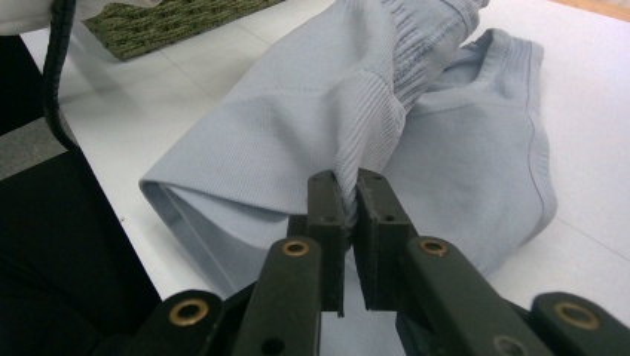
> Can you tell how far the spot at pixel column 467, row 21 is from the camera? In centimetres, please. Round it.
16 cm.
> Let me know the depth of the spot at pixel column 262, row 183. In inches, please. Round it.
5 in.
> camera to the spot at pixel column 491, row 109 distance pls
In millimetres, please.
200 mm.
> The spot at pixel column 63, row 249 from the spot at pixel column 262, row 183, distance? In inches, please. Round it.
10 in.
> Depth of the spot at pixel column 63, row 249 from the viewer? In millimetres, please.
284 mm.
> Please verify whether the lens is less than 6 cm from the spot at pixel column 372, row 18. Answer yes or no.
No.
